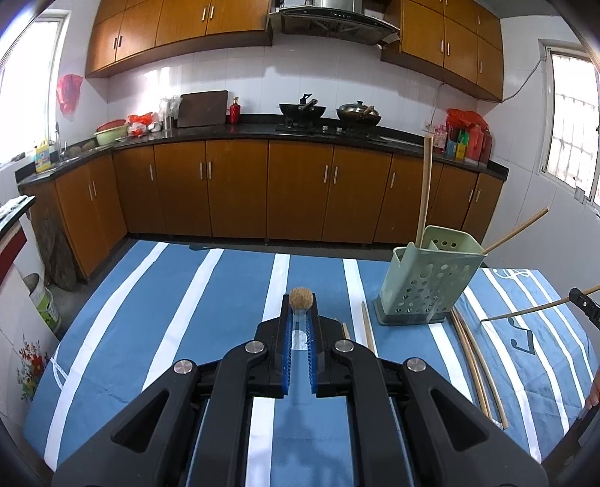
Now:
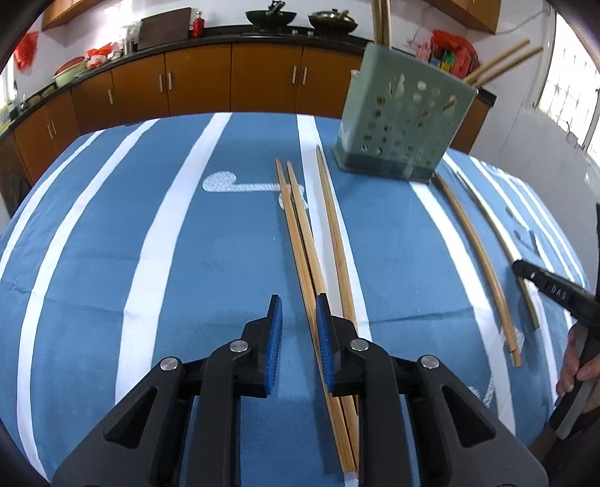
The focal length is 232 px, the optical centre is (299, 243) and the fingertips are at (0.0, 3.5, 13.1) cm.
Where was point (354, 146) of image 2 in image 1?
[391, 310]
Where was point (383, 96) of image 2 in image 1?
[415, 280]
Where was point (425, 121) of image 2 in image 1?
[444, 287]
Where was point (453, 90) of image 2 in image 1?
[468, 261]
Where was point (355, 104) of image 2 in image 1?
[396, 281]
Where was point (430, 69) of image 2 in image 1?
[452, 254]
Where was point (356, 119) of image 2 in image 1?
[395, 292]
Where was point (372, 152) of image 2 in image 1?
[404, 312]
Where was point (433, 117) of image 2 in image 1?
[451, 282]
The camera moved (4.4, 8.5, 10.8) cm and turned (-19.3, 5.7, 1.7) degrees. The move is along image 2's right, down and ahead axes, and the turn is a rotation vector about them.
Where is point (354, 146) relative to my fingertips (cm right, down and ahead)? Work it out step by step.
Match in image 1: (391, 310)
Lens distortion: too large to triangulate
Estimated depth ≈ 22.1 cm
Right of the camera ≈ 5.8 cm
Down from the camera ≈ -10.0 cm
Offset = (right, down, depth) − fingertips = (5.8, -10.0, 22.1) − (0.0, 3.5, 13.1) = (5.8, -13.5, 9.0) cm
Between the fingers? no
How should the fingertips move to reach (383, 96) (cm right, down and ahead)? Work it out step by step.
Match in image 1: (415, 280)
Lens distortion: too large to triangulate
Estimated depth ≈ 17.3 cm
Right of the camera ≈ 7.8 cm
Down from the camera ≈ -13.6 cm
Offset = (right, down, depth) − fingertips = (7.8, -13.6, 17.3) − (0.0, 3.5, 13.1) = (7.8, -17.1, 4.2) cm
Between the fingers? no
